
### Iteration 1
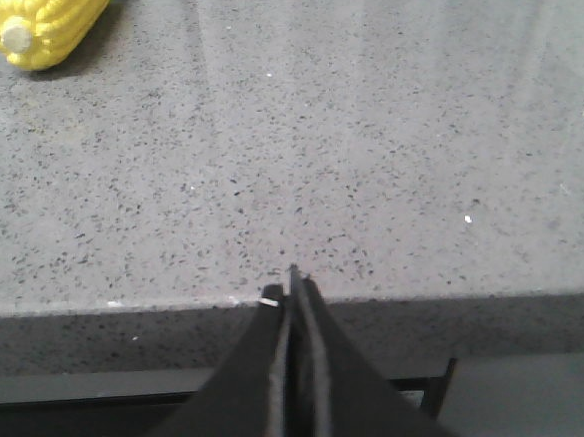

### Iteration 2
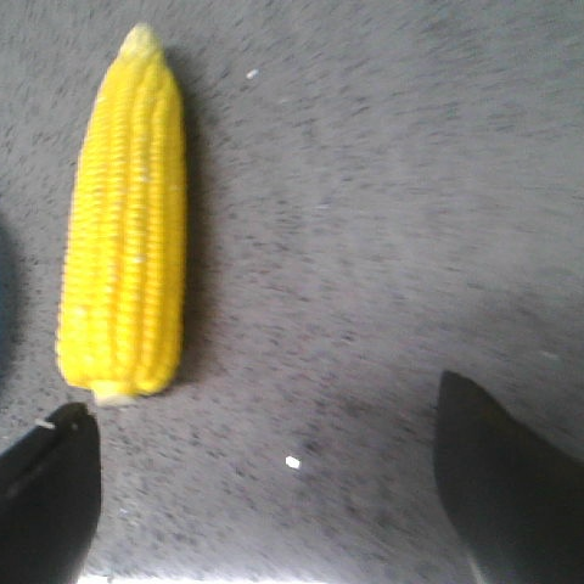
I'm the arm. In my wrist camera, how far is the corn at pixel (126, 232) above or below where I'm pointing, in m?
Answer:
Looks like 0.004 m up.
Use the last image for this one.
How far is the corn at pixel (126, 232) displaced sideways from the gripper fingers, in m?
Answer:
Estimate: 0.057 m to the left.
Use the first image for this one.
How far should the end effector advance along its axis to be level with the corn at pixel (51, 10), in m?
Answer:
0.194 m.
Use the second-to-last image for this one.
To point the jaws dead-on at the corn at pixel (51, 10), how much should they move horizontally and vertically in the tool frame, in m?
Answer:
Move 0.133 m to the left and 0.066 m up.
